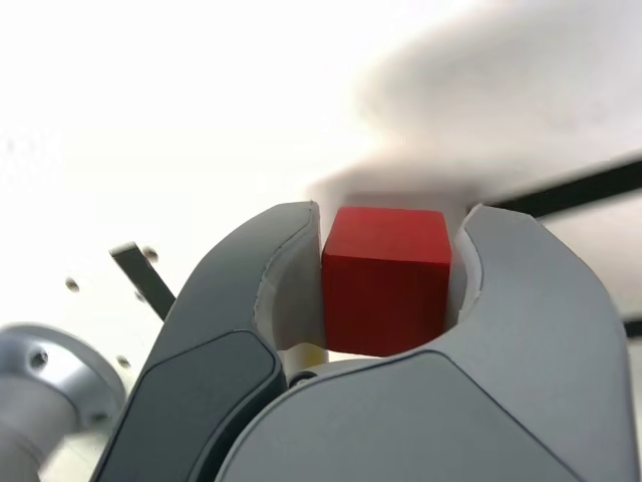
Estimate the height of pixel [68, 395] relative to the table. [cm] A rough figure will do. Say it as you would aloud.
two centimetres
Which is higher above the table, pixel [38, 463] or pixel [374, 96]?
pixel [38, 463]
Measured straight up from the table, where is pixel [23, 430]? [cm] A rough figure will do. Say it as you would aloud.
five centimetres
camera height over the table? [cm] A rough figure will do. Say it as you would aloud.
seventeen centimetres
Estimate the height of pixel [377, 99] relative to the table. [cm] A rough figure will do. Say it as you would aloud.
zero centimetres
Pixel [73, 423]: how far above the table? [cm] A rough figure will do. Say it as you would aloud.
three centimetres
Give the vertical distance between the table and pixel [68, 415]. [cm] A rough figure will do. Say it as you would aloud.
three centimetres
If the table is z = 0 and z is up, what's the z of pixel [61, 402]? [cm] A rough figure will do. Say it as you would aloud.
three centimetres
